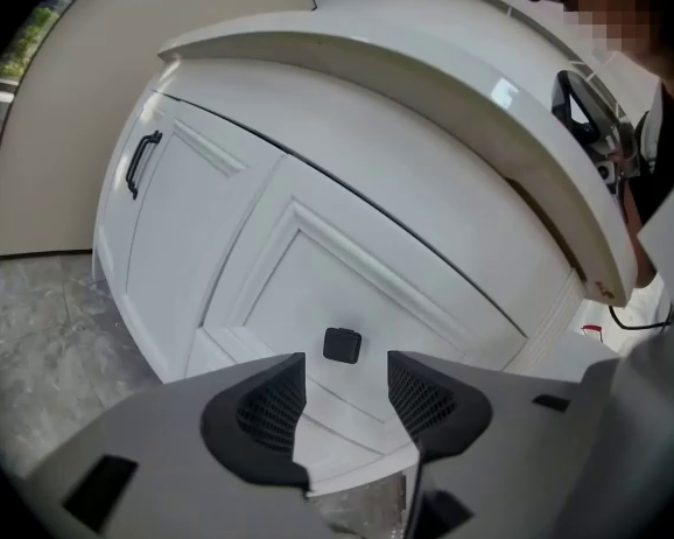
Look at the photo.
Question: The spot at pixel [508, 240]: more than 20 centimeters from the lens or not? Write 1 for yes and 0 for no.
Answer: 1

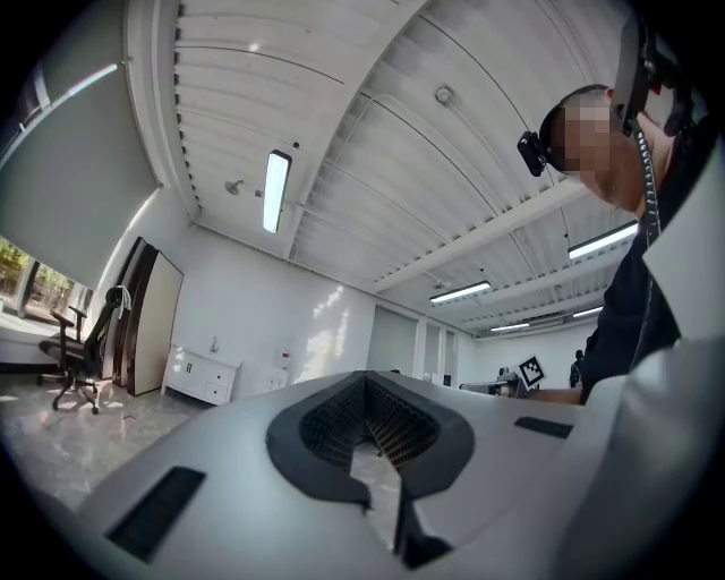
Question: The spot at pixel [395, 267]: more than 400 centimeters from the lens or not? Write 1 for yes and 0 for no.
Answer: 0

